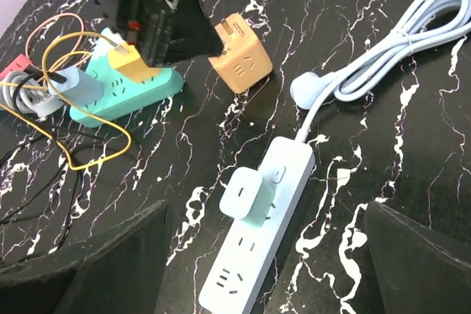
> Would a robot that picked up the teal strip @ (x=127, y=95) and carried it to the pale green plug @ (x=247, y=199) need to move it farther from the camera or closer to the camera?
closer
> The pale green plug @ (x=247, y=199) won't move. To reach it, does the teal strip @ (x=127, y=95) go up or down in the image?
down
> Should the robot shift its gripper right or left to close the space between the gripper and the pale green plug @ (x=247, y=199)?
left
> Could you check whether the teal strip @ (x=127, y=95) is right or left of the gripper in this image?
left
